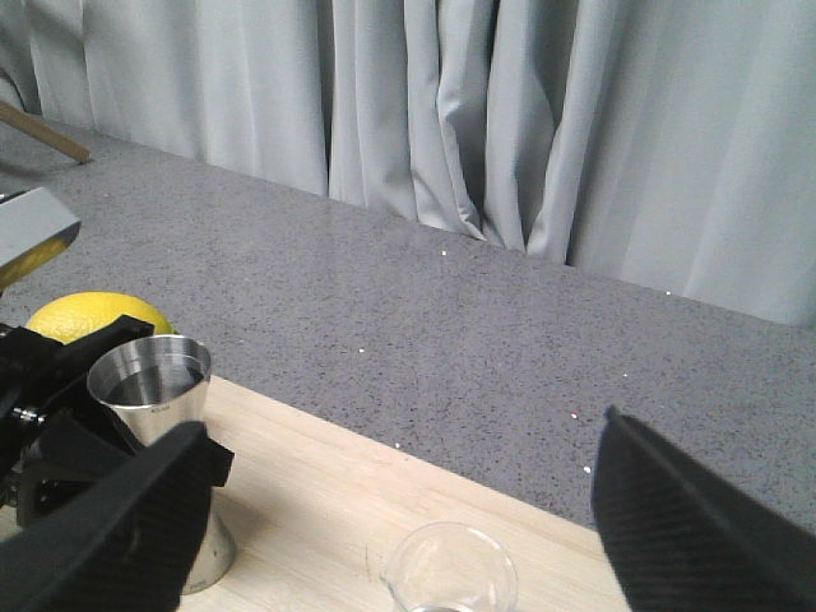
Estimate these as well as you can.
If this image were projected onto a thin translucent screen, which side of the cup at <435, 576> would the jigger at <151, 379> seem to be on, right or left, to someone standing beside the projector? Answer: left
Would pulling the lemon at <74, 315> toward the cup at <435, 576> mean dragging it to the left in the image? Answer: no
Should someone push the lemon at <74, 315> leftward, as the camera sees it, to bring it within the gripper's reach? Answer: no
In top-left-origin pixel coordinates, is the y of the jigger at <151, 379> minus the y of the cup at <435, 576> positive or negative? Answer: negative
